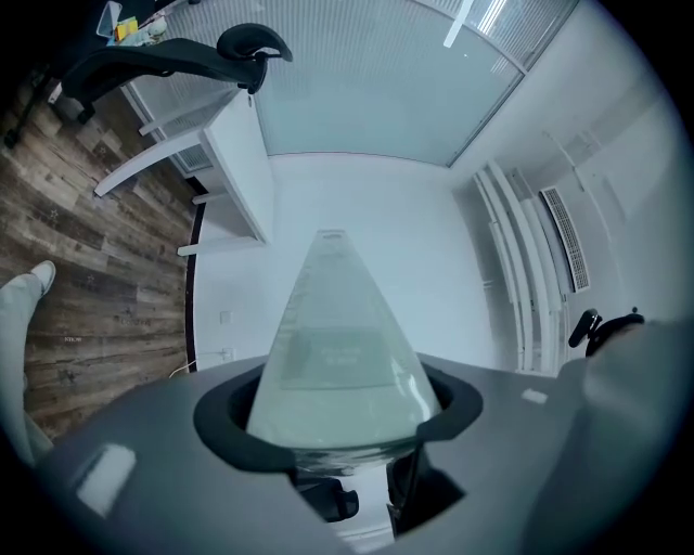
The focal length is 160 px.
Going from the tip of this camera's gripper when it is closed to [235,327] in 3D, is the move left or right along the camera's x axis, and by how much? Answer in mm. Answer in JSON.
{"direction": "left", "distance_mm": 716}

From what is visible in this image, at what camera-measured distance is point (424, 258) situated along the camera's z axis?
1.261 meters

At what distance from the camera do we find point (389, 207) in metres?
1.316

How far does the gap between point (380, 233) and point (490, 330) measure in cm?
144.5

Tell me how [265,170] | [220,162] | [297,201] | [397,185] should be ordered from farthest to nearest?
[397,185] > [297,201] > [265,170] > [220,162]

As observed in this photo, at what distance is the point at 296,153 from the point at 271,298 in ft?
3.402

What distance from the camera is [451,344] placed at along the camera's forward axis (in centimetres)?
113.5

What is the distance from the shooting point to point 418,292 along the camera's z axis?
118.0 cm

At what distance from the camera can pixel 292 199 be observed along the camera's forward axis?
1180 millimetres

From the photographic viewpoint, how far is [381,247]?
1213 millimetres

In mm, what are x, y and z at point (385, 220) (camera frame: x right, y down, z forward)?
(333, -442, 1279)

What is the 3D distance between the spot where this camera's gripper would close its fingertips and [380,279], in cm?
107.1

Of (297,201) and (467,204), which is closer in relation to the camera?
(297,201)

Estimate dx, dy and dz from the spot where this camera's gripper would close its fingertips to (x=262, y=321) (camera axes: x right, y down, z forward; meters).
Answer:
(-0.532, 0.249, 0.850)

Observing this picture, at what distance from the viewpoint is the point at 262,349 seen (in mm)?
922

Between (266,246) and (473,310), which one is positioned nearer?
(266,246)

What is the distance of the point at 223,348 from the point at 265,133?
1.417m

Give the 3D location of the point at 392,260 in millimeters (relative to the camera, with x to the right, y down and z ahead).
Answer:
(357, -104, 1203)

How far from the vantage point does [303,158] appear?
1.035 metres

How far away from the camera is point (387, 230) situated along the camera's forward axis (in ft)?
4.128

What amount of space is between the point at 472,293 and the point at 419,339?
0.724m

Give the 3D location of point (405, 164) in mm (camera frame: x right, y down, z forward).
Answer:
(511, -938, 1187)

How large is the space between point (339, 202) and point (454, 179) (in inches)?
49.16

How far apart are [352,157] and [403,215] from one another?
633 millimetres

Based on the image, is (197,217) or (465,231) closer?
(197,217)

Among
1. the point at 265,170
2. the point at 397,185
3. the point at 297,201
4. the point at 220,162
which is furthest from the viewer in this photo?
the point at 397,185

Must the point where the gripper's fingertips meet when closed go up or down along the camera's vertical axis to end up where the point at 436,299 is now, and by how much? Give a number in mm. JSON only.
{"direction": "down", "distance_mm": 150}
